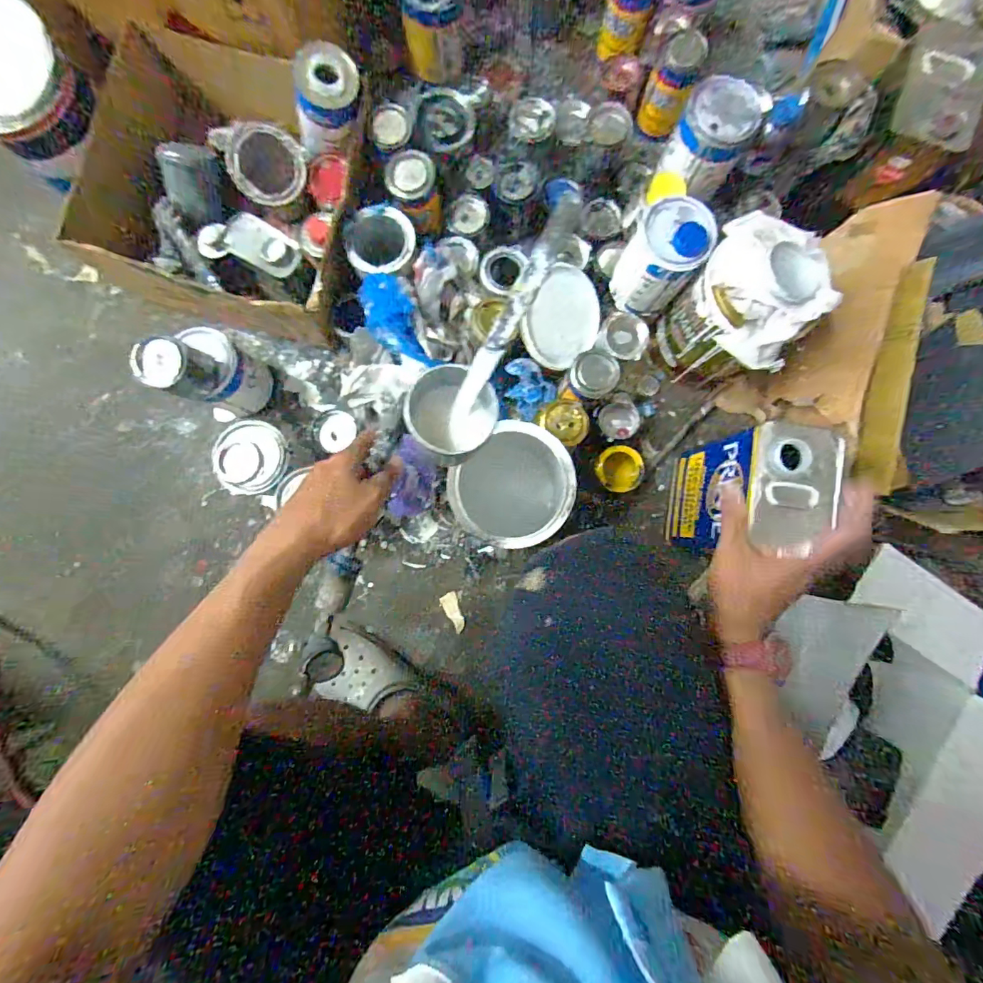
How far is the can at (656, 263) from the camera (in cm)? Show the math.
Opposite edges: (696, 199), (629, 312)
Actual span: about 19.4 cm
Apparent span = sqrt((696 - 629)^2 + (312 - 199)^2) = 131 px
Focal length: about 460 px
Depth = focal length * actual span / apparent span = 460 * 19.4 / 131 = 68.1 cm
